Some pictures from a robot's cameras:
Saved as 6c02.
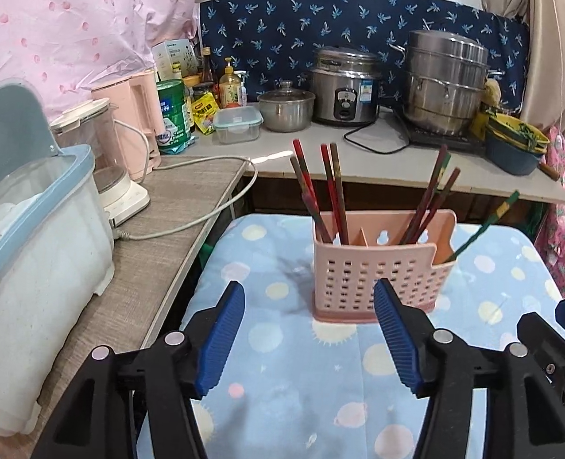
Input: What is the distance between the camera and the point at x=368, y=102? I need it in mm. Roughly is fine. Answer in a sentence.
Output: It's roughly 782 mm from the lens.
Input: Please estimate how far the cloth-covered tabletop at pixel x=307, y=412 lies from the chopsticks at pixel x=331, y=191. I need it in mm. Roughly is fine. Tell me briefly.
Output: Around 265 mm, point to point.
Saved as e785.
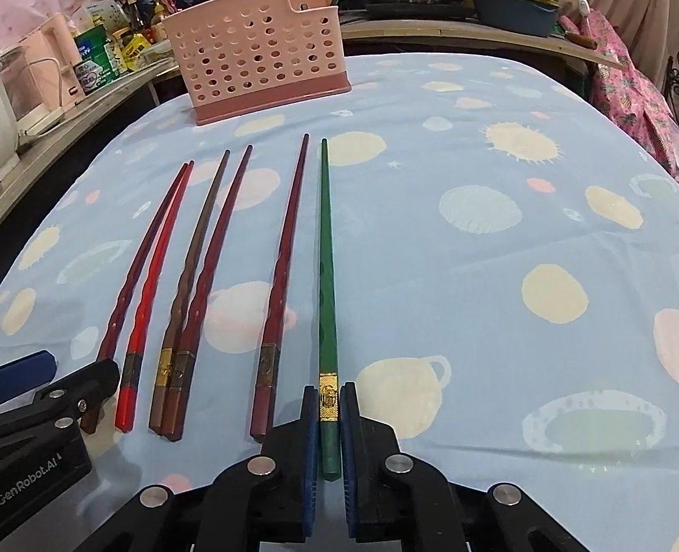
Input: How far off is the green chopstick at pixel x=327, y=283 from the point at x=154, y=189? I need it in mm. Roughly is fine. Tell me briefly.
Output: Estimated: 203 mm.
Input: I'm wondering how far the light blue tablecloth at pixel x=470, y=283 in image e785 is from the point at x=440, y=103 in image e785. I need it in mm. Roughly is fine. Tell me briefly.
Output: Roughly 232 mm.
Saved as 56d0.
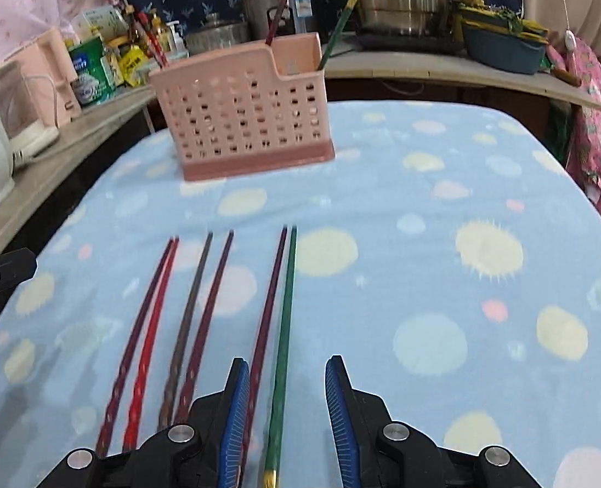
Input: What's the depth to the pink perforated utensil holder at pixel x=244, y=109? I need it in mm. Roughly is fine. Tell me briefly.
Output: 341 mm or so.
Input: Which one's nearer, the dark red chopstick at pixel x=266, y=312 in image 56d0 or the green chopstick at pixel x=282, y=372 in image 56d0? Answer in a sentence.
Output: That would be the green chopstick.
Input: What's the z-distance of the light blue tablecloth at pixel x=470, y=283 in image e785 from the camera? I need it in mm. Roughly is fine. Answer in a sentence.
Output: The camera is 152 mm from the light blue tablecloth at pixel x=470, y=283 in image e785.
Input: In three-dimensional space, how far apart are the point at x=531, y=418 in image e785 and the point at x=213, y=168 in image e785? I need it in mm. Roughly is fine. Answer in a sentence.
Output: My estimate is 276 mm.
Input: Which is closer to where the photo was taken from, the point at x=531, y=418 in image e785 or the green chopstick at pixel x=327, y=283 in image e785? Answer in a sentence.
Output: The point at x=531, y=418 in image e785 is closest.
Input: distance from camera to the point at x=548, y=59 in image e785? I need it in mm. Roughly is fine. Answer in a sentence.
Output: The depth is 626 mm.
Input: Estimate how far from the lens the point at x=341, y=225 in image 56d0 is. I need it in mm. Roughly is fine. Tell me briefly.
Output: Somewhere near 291 mm.
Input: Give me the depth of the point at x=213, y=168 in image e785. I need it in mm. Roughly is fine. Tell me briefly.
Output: Roughly 267 mm from the viewpoint.
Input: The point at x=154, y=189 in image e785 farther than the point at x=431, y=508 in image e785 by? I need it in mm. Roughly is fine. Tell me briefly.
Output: 207 mm.
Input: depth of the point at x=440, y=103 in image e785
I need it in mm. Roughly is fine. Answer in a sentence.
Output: The point at x=440, y=103 in image e785 sits about 301 mm away.
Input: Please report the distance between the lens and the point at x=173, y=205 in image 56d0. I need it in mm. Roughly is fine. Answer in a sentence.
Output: That's 362 mm.
